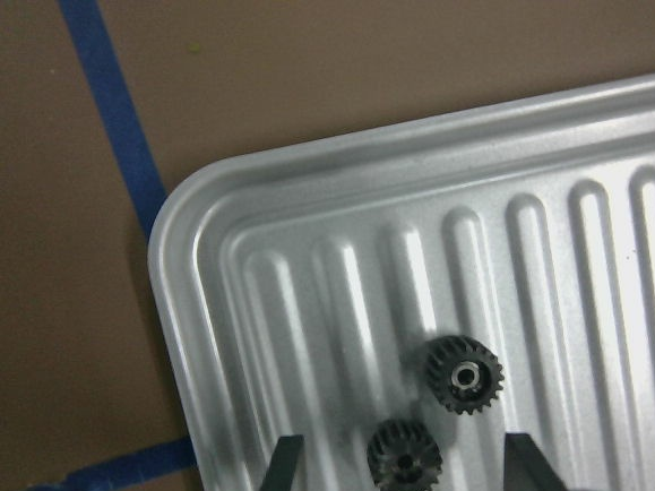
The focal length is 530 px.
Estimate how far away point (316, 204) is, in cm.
15.6
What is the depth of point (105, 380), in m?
0.158
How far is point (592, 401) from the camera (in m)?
0.171
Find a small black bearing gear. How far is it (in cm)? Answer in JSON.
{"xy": [403, 453], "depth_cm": 15.6}
